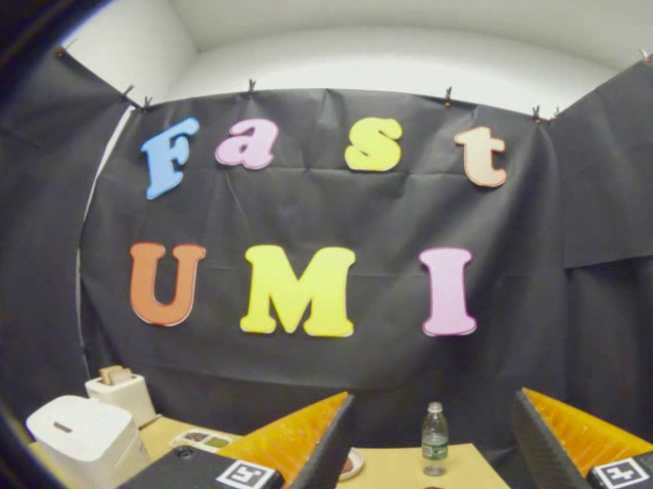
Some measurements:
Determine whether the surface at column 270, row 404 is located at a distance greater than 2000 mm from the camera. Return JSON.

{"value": false}

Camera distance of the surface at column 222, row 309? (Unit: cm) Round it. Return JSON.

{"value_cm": 94}

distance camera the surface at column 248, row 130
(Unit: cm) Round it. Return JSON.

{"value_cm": 108}

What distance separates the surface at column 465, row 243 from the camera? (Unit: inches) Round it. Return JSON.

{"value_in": 36}

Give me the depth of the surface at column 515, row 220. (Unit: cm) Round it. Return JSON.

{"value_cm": 90}

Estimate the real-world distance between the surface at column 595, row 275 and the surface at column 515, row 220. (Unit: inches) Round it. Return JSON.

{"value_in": 13}

